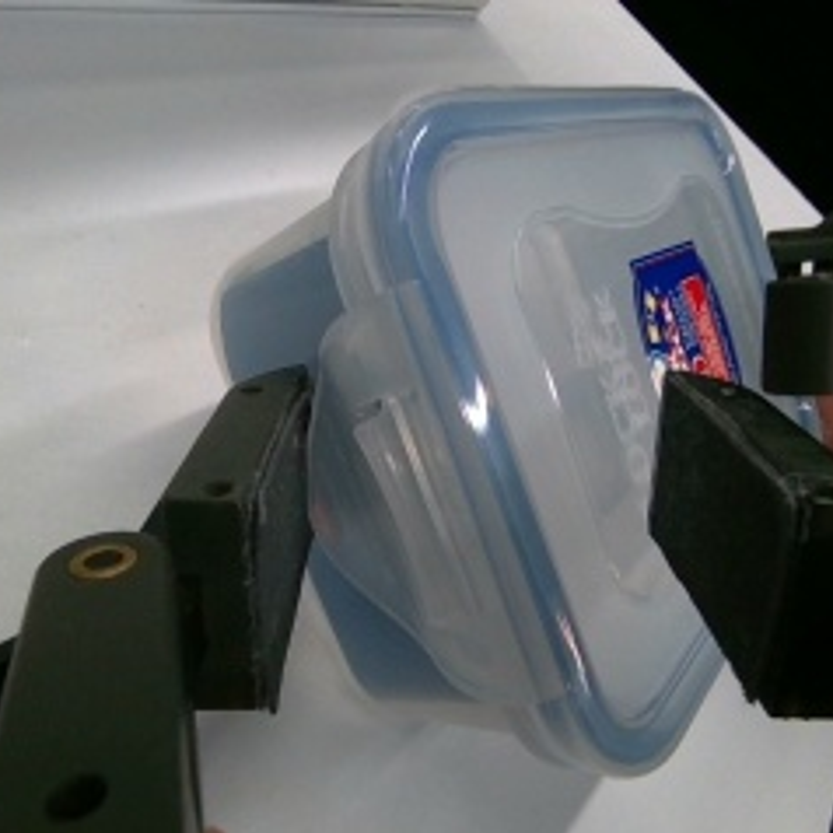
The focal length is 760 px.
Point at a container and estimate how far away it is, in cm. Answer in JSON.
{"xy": [537, 239], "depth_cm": 10.9}
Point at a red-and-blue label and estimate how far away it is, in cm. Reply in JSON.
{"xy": [684, 327], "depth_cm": 14.2}
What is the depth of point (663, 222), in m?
0.141
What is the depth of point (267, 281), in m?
0.122
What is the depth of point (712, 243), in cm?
15.5
